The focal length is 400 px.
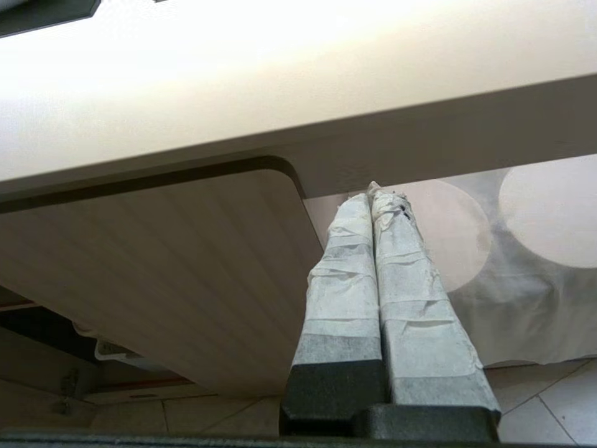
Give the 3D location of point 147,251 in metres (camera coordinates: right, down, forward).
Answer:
(-0.158, 0.029, 0.438)

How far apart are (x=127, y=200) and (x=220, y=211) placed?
80 mm

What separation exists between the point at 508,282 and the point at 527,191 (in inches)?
6.83

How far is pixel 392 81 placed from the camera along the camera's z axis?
29.8 cm

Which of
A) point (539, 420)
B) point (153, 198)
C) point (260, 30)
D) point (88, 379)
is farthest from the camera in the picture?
point (88, 379)

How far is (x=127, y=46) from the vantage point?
442 mm

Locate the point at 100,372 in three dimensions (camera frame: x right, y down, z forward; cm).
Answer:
(-55.7, 42.0, 117.2)

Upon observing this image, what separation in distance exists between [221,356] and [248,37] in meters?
0.567

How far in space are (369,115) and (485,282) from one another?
17.74 inches

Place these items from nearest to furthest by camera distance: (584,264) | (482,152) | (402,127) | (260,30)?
(402,127)
(482,152)
(260,30)
(584,264)

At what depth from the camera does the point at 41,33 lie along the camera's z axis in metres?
0.519

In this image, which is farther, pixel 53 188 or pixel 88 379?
pixel 88 379

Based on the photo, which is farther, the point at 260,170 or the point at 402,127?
the point at 260,170

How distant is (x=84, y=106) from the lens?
392 mm

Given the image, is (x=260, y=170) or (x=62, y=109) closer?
(x=260, y=170)

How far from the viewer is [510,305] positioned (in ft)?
2.013

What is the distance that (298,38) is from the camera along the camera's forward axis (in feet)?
1.200

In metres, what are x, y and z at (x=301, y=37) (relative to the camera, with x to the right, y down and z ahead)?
(0.004, -0.172, 0.367)

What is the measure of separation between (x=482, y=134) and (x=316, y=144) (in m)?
0.133

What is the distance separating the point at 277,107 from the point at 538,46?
0.204 m

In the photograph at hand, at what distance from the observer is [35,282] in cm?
50.2

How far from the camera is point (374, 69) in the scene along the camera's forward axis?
312mm

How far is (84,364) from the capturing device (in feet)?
3.685
